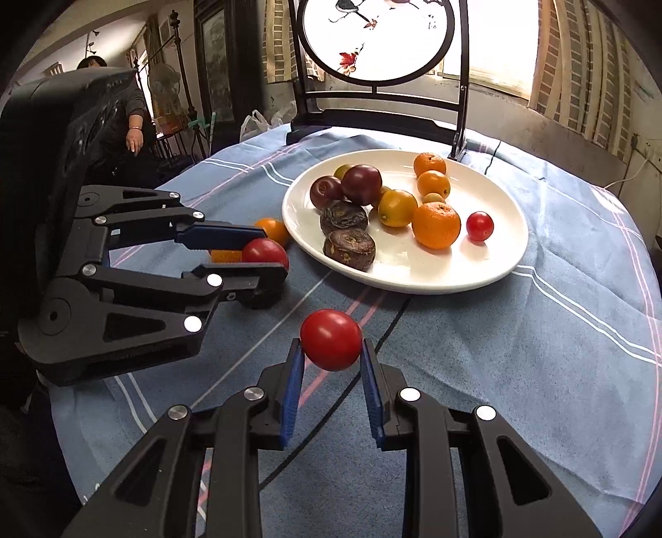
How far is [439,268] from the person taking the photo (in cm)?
20.3

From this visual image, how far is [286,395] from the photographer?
0.078 m

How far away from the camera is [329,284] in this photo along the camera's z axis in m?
0.211

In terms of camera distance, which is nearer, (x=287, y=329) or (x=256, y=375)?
(x=256, y=375)

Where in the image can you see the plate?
[488, 273]

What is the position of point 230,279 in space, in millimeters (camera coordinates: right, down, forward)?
(-52, -1, 121)

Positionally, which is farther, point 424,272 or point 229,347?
point 424,272

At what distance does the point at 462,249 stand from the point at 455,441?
0.193 m

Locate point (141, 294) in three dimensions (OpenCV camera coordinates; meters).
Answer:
(-0.078, 0.005, 0.083)

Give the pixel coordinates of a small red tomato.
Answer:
[480,226]

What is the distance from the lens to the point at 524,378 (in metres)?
0.134

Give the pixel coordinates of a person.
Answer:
[124, 124]

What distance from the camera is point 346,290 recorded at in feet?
0.673

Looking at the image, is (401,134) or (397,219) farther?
(401,134)

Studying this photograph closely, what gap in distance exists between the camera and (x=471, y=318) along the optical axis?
0.567 feet

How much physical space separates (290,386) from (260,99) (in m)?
1.786

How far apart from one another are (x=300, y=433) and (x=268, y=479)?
0.036 metres

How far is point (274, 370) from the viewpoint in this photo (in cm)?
9.5

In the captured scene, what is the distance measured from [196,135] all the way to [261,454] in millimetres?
2290

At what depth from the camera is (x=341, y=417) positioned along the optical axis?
13.8 cm
